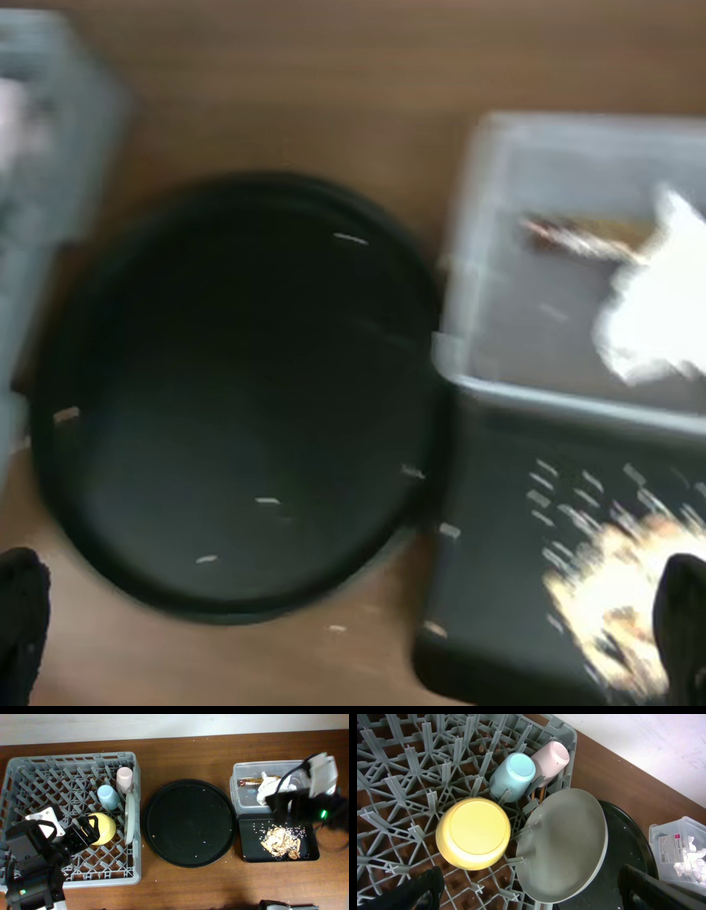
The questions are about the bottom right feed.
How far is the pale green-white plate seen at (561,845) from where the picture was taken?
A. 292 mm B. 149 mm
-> A. 292 mm
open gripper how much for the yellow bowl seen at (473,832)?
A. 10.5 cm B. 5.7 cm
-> A. 10.5 cm
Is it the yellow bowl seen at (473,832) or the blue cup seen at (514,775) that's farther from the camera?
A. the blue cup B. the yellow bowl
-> A. the blue cup
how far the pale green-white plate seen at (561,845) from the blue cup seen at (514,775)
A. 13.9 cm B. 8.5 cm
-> A. 13.9 cm
